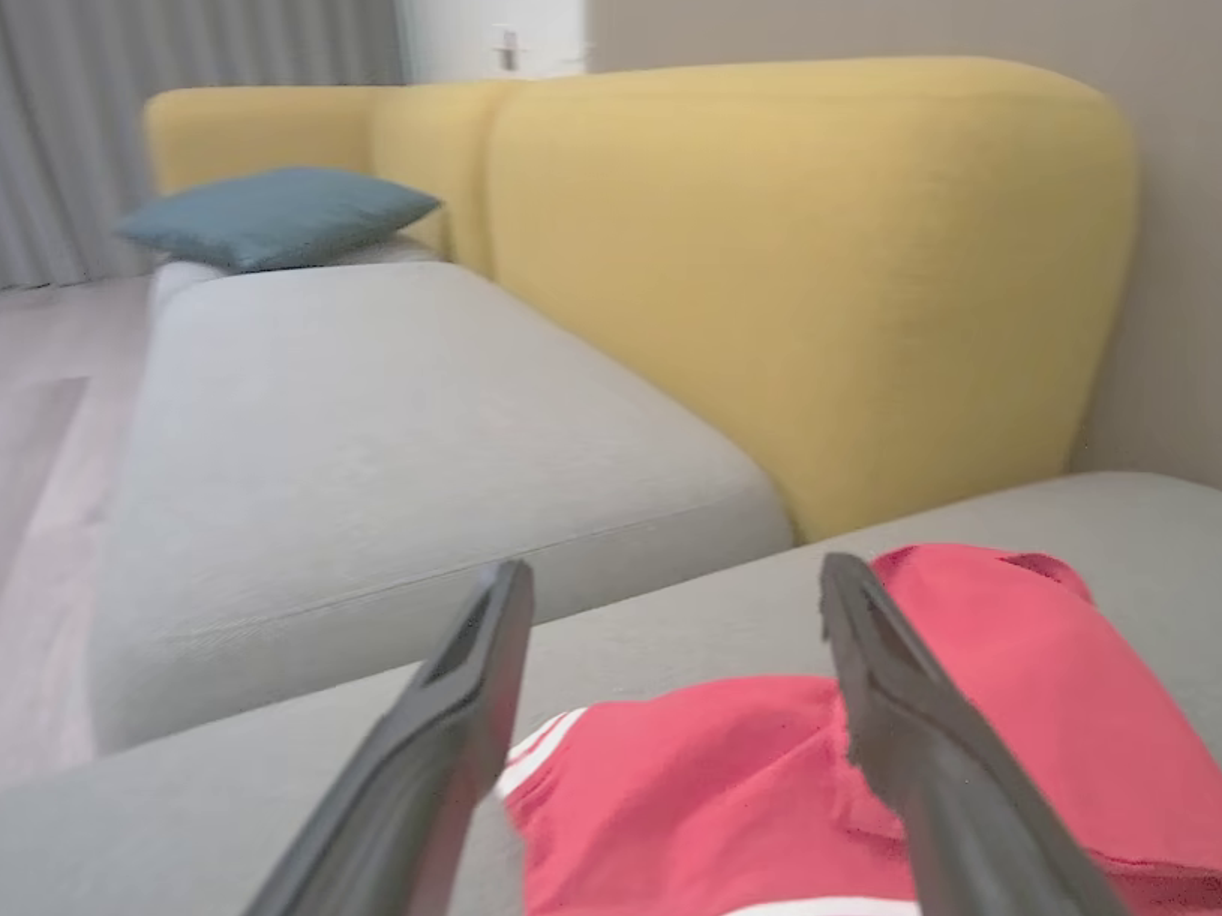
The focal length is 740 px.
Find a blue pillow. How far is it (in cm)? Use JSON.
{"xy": [275, 219], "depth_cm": 136.7}
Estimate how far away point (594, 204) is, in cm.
101.1
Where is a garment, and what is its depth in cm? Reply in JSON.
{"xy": [721, 894], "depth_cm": 25.6}
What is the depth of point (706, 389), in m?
0.832
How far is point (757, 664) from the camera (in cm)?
37.8
